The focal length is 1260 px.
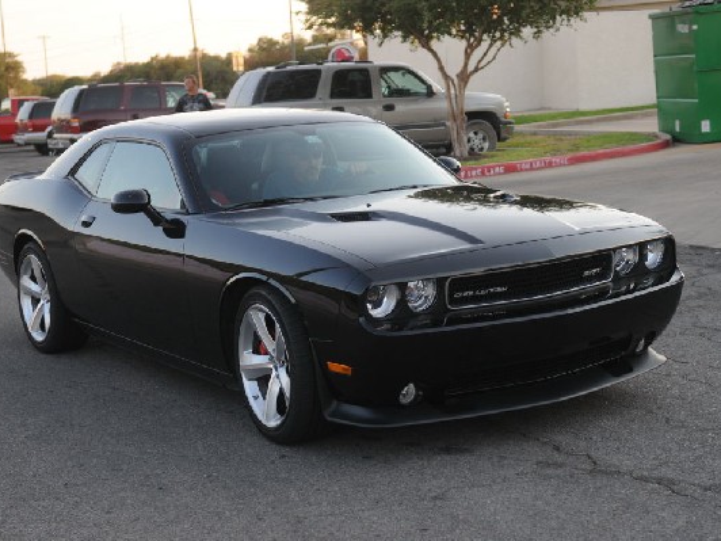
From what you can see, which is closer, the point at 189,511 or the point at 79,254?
the point at 189,511

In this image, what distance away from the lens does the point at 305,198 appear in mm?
6302

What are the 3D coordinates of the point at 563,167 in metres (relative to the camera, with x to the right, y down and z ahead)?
(3.18, -1.62, 19.79)

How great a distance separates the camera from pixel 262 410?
5585 millimetres

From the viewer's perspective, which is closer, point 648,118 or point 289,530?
point 289,530

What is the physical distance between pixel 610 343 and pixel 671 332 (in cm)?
185

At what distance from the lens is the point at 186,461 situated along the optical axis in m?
5.32

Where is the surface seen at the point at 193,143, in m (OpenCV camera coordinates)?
(-0.87, -0.66, 6.55)

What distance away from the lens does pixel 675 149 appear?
2050cm

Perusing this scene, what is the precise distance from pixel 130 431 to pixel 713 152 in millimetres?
14896

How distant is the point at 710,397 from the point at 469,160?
16134mm

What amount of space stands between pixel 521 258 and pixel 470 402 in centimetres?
62

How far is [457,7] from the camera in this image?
21005 mm

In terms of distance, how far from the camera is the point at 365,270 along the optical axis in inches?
196

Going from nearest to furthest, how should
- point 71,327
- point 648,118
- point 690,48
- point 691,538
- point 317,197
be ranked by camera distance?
1. point 691,538
2. point 317,197
3. point 71,327
4. point 690,48
5. point 648,118

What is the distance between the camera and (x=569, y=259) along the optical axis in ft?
17.2

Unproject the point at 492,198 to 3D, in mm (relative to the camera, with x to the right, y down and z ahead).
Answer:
(644, -350, 6149)

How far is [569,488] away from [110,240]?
123 inches

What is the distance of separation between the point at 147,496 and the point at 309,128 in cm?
258

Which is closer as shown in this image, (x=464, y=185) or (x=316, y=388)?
(x=316, y=388)

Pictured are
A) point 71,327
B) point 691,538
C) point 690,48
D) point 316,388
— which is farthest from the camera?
point 690,48

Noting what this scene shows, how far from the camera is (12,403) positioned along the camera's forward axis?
6573 millimetres

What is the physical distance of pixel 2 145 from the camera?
165ft
